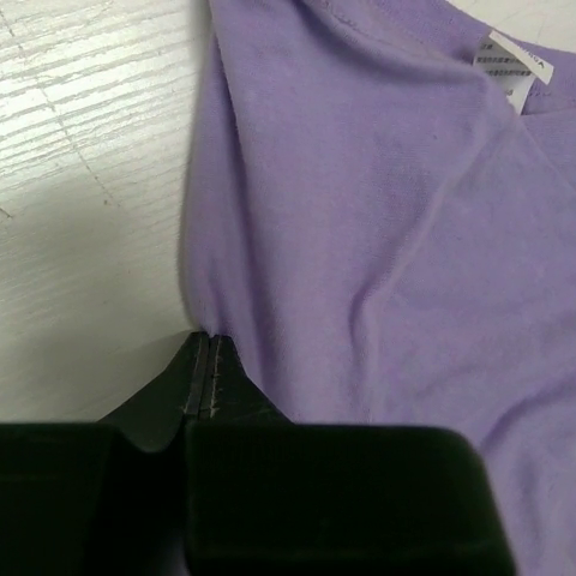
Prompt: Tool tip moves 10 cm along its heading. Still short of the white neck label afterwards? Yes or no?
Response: no

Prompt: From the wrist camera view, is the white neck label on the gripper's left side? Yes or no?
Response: no

